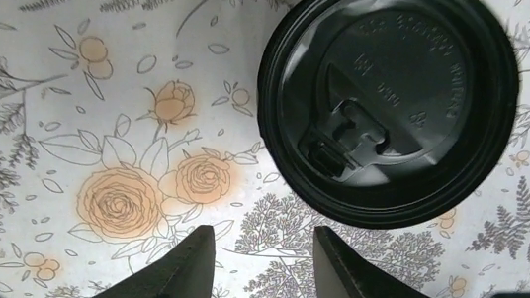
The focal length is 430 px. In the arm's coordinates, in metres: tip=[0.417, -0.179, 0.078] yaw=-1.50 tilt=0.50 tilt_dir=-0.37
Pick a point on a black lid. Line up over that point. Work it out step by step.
Black lid: at (388, 74)
Where the gripper would land: (237, 161)
Offset right in the picture: about 0.050 m
Offset up in the picture: about 0.048 m
Picture right, in the arm's axes = (cos(yaw), sin(yaw)) = (cos(-1.50), sin(-1.50)) = (0.071, -0.997)
Picture up, in the arm's axes = (-sin(yaw), cos(yaw)) = (0.997, 0.071)
Move = offset right * picture right + offset up * picture up = 0.050 * (0.071, -0.997) + 0.048 * (0.997, 0.071) = (0.051, -0.046) m
Target = tip + move = (0.417, -0.179) + (0.051, -0.046) = (0.468, -0.225) m
Length of the move = sqrt(0.051^2 + (-0.046)^2) = 0.069 m
Lined up before the move (within 0.02 m)? 0.069 >= 0.02, so no
